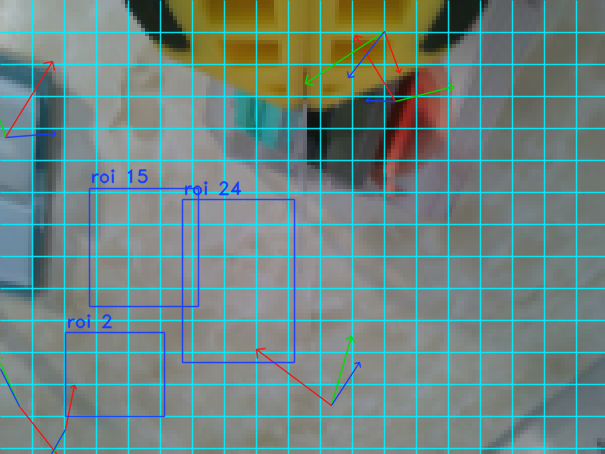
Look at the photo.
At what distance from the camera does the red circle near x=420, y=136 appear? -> Around 15.4 cm.
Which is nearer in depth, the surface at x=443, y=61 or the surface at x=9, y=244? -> The surface at x=443, y=61.
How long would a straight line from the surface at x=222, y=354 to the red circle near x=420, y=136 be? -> Around 23.7 cm.
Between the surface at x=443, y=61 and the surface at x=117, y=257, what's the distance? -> Around 23.1 cm.
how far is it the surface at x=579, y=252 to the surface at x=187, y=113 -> Around 29.3 cm.
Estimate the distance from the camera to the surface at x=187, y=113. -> Around 21.2 cm.
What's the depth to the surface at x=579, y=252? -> Around 27.7 cm.
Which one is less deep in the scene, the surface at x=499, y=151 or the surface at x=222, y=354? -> The surface at x=499, y=151.
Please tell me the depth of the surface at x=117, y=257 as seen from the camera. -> Around 25.4 cm.
